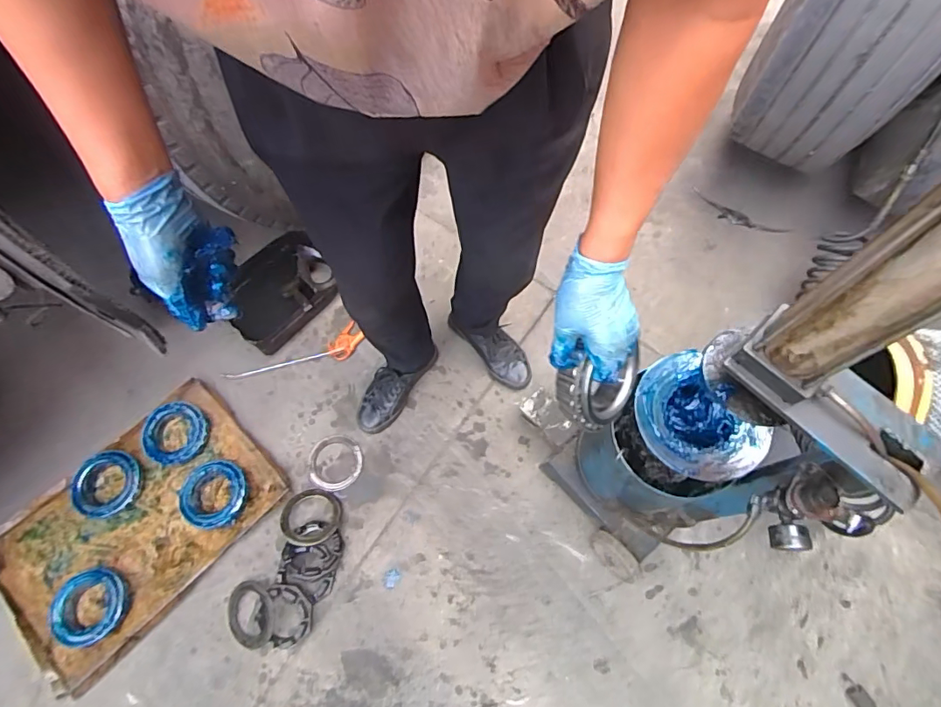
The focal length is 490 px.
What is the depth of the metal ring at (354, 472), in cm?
110.7
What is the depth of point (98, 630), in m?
0.974
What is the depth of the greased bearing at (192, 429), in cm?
111.4
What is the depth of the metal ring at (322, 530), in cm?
104.5
